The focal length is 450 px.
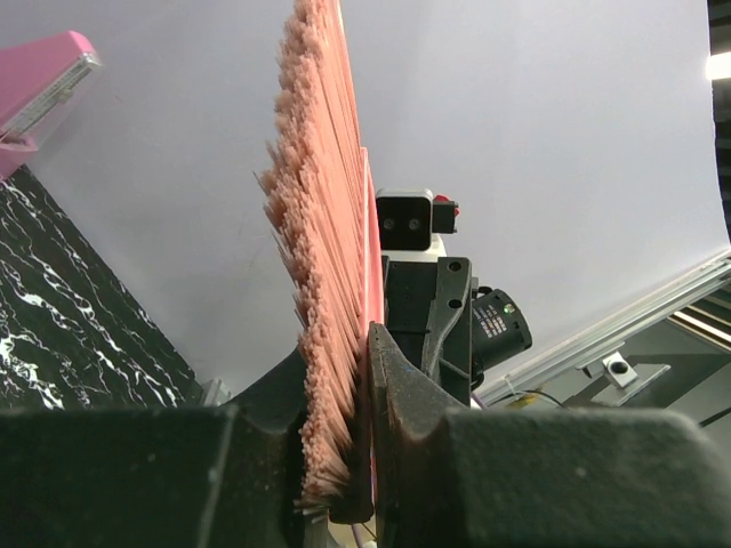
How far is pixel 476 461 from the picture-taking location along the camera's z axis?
0.033 metres

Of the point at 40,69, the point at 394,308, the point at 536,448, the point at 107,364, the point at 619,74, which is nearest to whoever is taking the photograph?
the point at 536,448

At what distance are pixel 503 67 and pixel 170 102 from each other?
0.477m

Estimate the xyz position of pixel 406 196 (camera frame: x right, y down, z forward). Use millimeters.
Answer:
(34, -56, 312)

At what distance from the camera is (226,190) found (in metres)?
0.674

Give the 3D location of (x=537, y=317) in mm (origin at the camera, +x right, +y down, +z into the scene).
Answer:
(331, 74, 818)

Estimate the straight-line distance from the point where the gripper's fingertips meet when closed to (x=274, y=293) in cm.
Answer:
59.9

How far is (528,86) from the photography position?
0.647 metres

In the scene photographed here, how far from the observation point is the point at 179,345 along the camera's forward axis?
72.8cm

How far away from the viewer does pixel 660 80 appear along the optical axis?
668 mm

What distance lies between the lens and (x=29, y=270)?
508mm

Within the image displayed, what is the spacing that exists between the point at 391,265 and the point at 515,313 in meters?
0.122

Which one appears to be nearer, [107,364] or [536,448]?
[536,448]

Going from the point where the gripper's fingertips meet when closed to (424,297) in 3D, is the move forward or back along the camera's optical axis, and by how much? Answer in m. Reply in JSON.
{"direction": "forward", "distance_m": 0.139}

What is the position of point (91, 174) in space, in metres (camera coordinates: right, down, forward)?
(-0.385, -0.151, 0.644)

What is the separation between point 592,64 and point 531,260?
311 mm

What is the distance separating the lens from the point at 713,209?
78.9 centimetres

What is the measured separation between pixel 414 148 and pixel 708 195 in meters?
0.544

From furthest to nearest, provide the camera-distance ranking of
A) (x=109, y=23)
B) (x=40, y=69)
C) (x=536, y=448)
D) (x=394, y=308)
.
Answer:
1. (x=109, y=23)
2. (x=40, y=69)
3. (x=394, y=308)
4. (x=536, y=448)

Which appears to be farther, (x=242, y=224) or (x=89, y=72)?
(x=242, y=224)

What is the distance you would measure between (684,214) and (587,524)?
0.949m

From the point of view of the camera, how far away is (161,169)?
0.655 meters

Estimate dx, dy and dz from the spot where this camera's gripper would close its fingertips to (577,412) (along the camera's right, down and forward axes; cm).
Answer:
(1.9, -0.8, -11.4)

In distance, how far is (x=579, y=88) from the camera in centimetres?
65.7

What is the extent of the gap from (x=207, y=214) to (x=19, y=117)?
0.841ft

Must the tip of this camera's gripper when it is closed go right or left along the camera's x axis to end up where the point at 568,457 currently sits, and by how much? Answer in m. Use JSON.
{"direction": "right", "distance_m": 0.017}

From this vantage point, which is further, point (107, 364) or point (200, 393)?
point (200, 393)
